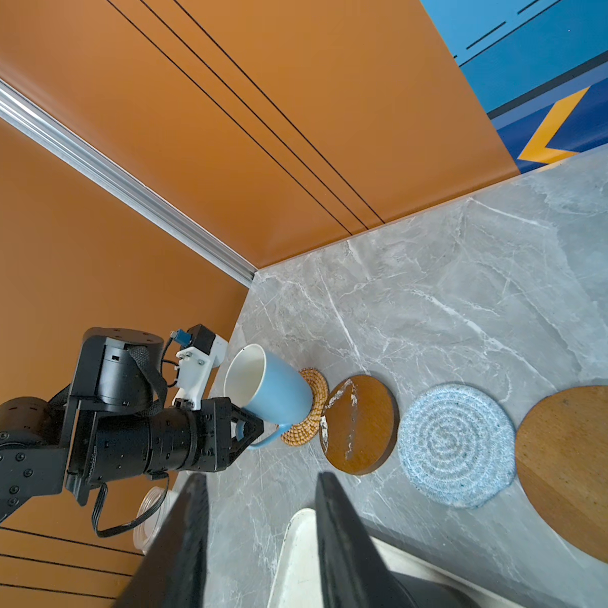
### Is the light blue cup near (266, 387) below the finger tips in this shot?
no

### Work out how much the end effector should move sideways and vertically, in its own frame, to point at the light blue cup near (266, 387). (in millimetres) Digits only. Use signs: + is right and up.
[+3, -198]

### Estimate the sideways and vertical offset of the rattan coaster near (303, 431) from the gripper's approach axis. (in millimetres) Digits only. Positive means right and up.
[+54, -283]

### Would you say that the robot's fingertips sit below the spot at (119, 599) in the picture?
no

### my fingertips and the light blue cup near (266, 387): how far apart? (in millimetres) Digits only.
331

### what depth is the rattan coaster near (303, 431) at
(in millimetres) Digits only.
471

